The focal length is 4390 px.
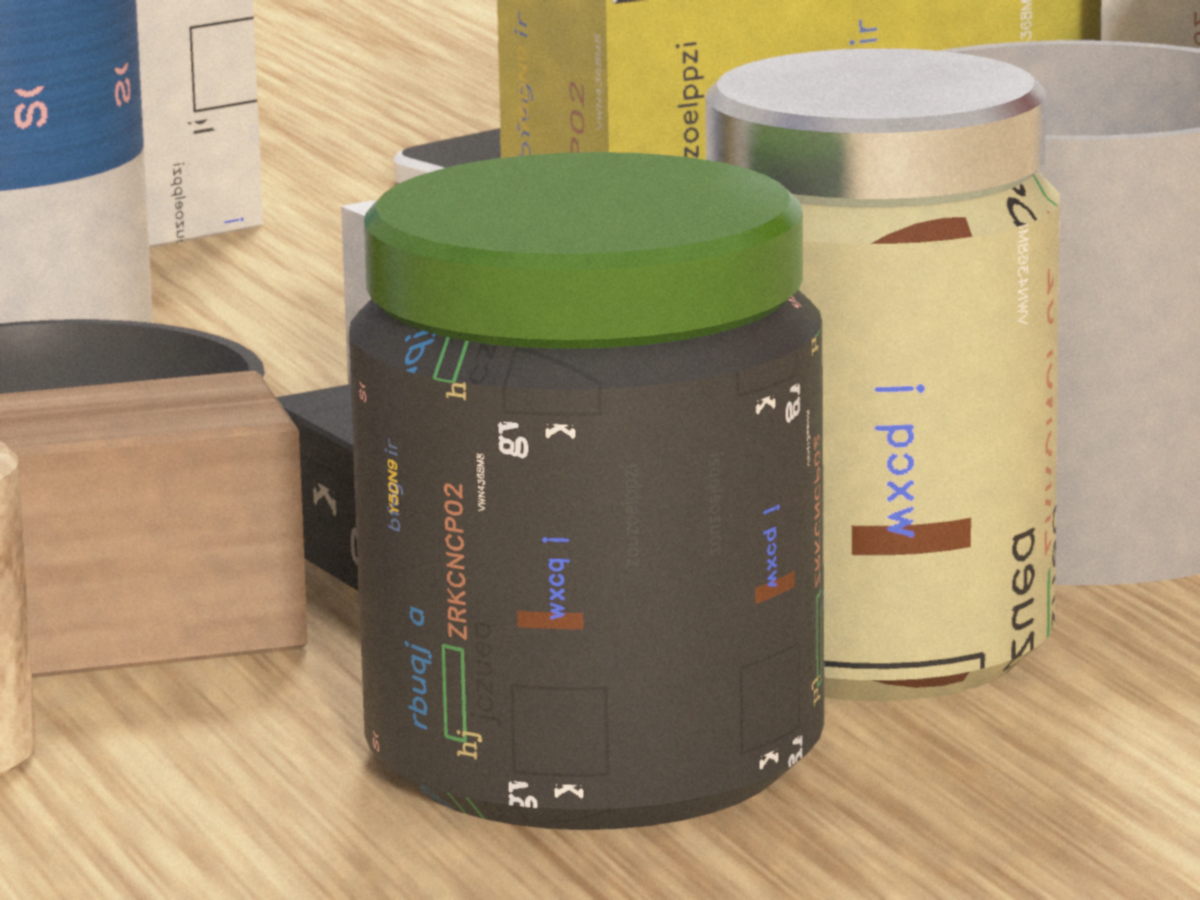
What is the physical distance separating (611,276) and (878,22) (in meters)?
0.330

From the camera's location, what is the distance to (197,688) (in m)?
0.761

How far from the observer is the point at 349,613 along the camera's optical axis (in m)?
0.796

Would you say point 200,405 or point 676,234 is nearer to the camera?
point 676,234

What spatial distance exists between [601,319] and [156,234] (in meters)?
0.397

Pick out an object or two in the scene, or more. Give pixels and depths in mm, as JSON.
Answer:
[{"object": "jar", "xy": [589, 488], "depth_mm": 672}]

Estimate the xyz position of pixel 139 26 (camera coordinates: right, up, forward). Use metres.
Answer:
(-0.108, 0.100, 1.032)

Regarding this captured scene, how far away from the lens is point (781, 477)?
0.688 m

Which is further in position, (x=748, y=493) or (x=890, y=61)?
(x=890, y=61)

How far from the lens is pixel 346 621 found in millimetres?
792

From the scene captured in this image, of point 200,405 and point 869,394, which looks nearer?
point 869,394

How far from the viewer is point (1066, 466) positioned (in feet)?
2.612

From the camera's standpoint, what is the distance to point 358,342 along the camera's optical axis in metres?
0.693

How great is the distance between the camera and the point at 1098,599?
795 mm

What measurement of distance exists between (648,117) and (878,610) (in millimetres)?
251

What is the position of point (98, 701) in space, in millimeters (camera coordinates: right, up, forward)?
(-86, -43, 755)

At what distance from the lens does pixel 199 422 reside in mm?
767

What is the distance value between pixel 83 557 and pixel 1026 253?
17.1cm
